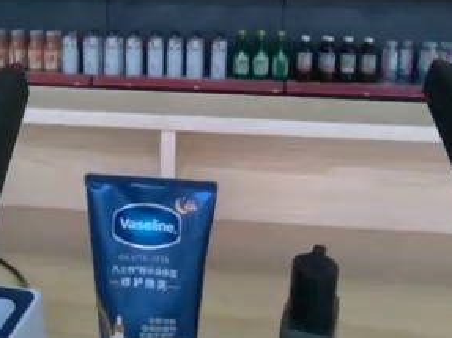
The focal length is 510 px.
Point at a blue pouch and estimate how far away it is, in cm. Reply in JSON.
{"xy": [150, 211], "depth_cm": 30.2}
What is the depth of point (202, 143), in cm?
67.5
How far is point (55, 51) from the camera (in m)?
2.054
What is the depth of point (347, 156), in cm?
65.5
